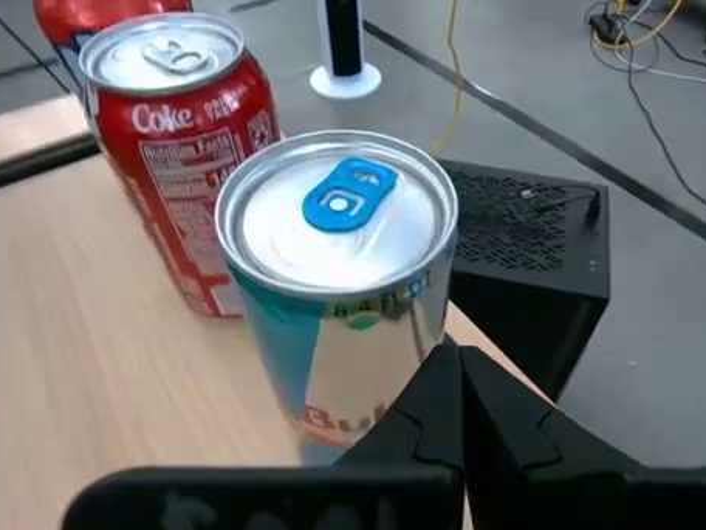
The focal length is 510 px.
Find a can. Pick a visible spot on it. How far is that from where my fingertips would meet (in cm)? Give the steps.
Where the fingertips would meet: at (460, 367), depth ≈ 10.9 cm
Can: at (178, 99), depth ≈ 16.3 cm
Ahead = object depth - fingertip depth = 16.3 - 10.9 = 5.4 cm
Right of the fingertips ≈ -8.6 cm
Down from the fingertips ≈ -7.8 cm
Total distance = sqrt(ahead^2 + right^2 + down^2) = sqrt(5.4^2 + (-8.6)^2 + (-7.8)^2) = 12.8 cm
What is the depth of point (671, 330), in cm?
134.2
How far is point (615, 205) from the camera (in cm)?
165.6
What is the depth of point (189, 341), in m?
0.243
